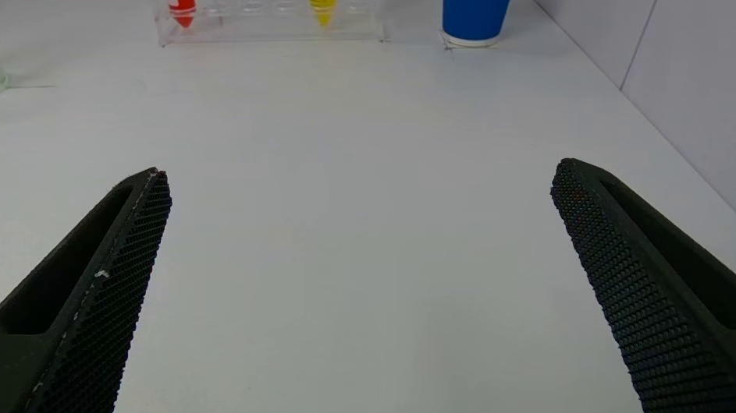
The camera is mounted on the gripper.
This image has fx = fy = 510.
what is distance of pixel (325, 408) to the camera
222 millimetres

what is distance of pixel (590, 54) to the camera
507 millimetres

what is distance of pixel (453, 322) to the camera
261 millimetres

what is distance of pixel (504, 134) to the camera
399 millimetres

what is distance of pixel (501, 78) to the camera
471 millimetres

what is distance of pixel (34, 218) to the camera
307 millimetres

